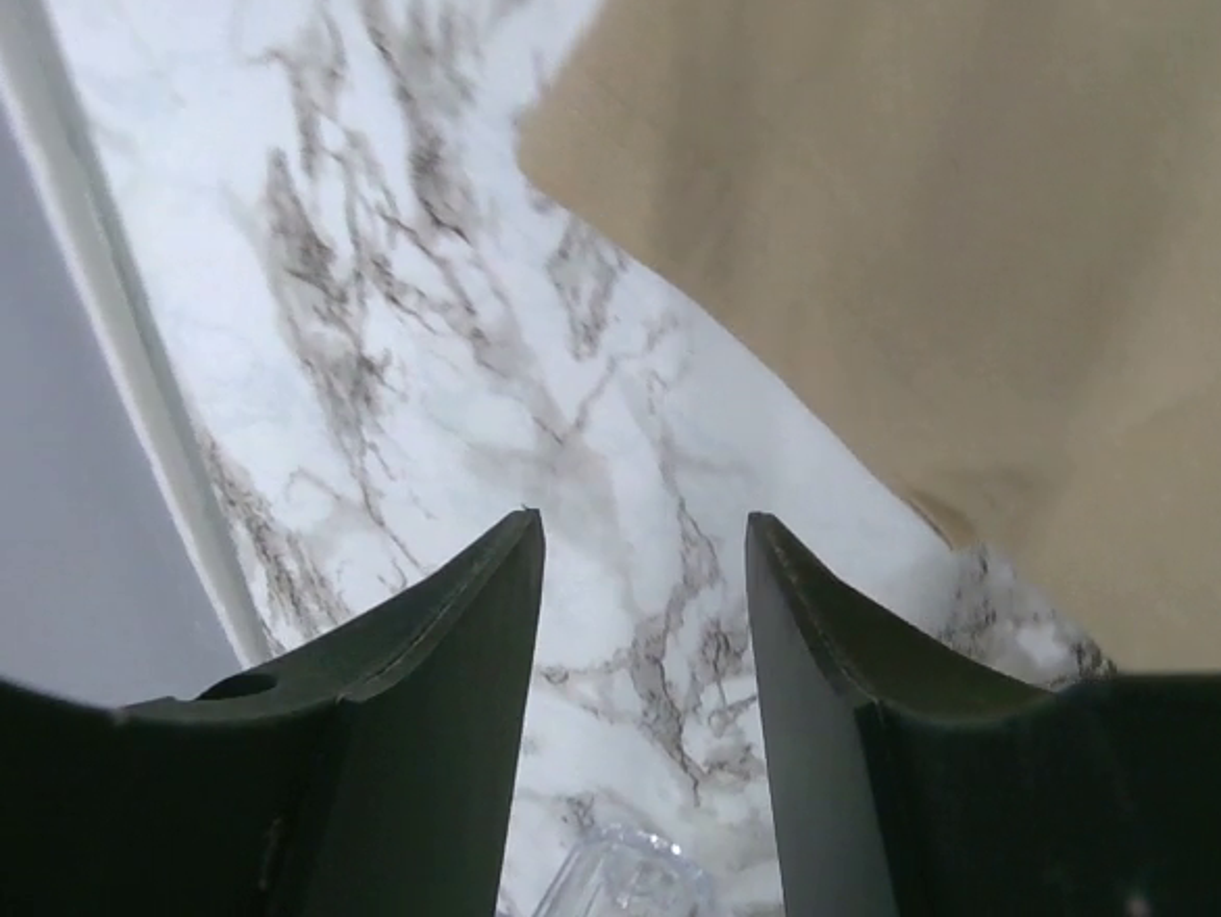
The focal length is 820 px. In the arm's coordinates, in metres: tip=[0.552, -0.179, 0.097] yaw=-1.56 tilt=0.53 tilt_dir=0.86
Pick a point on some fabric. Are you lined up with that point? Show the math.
Fabric: pixel (992, 171)
Going straight down, the gripper lands at: (759, 371)
Offset right in the picture ≈ 0.047 m
Offset up in the picture ≈ 0.054 m
Picture right, in the arm's axes = (cos(yaw), sin(yaw)) = (cos(-1.56), sin(-1.56)) = (0.011, -1.000)
Picture up, in the arm's axes = (-sin(yaw), cos(yaw)) = (1.000, 0.011)
Move = offset right × picture right + offset up × picture up = 0.047 × (0.011, -1.000) + 0.054 × (1.000, 0.011) = (0.055, -0.046) m
Target = tip + move = (0.552, -0.179) + (0.055, -0.046) = (0.607, -0.225) m
Length of the move = √(0.055² + (-0.046)²) = 0.072 m
Lined up (within 0.02 m)? 0.072 ≥ 0.02, so no
